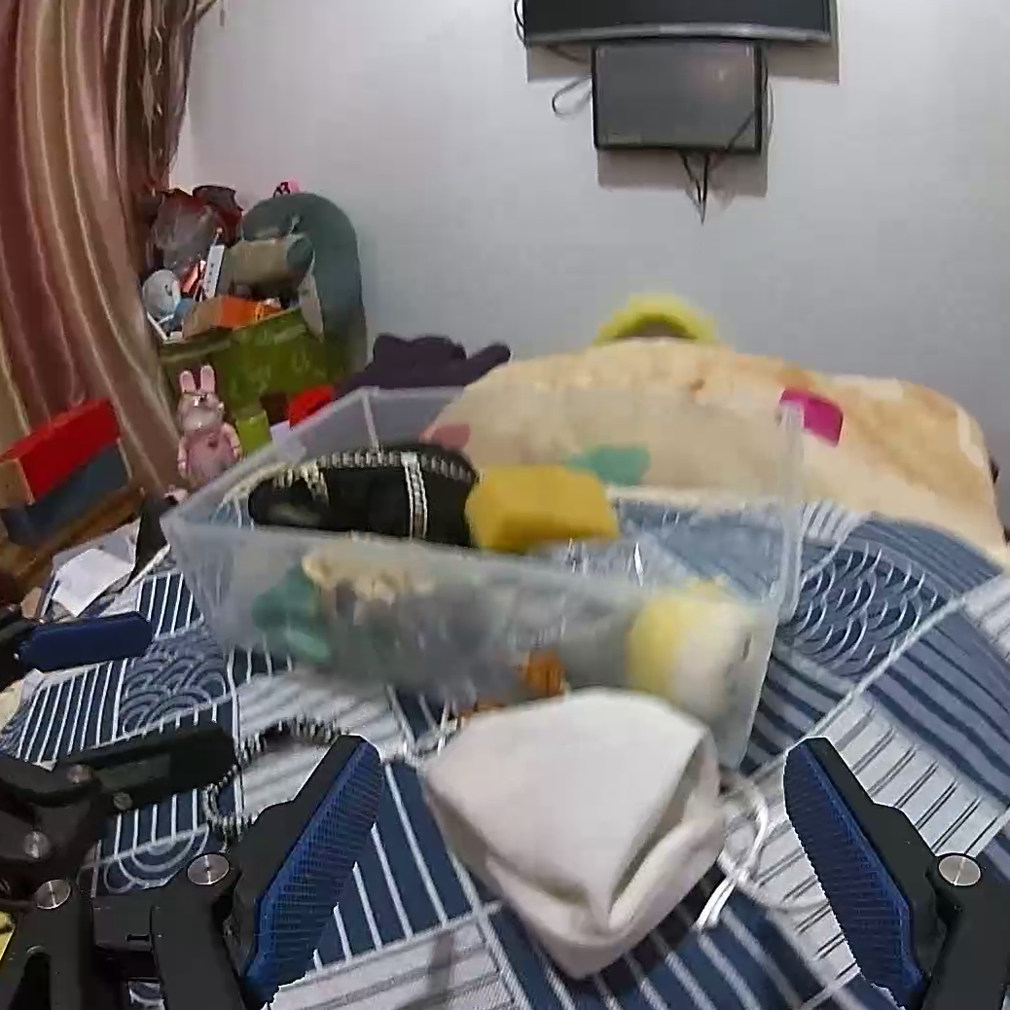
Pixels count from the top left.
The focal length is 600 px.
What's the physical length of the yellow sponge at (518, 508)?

Best guess, 6.5 centimeters.

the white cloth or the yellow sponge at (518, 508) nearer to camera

The nearer one is the white cloth.

